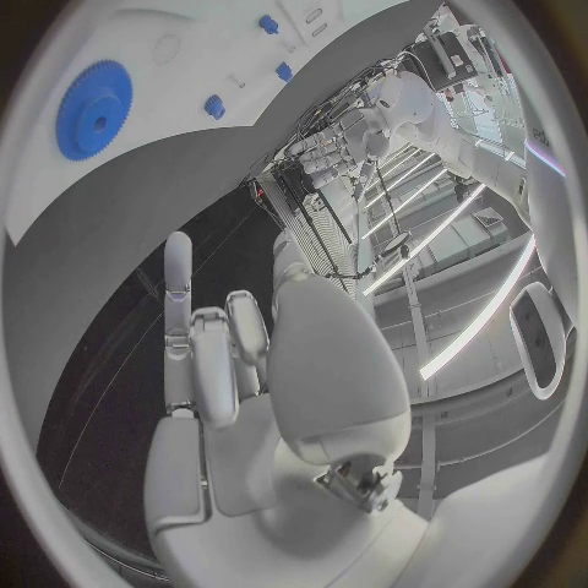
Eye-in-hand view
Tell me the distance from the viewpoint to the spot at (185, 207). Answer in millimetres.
344 mm
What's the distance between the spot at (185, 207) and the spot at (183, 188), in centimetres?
9.5 cm
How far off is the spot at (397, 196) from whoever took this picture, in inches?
157.3 in
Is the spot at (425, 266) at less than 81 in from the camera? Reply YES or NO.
NO
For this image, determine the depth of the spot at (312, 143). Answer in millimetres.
291 mm
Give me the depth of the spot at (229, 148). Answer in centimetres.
29.1 cm
